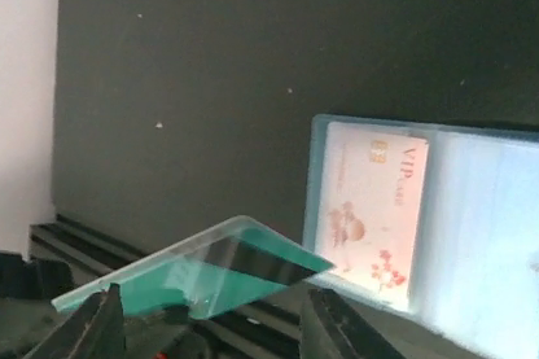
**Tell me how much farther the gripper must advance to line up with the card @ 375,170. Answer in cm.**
17.1 centimetres

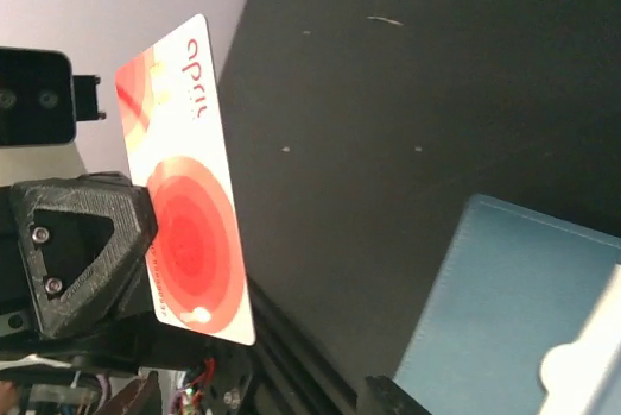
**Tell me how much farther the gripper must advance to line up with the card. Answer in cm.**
6.1 centimetres

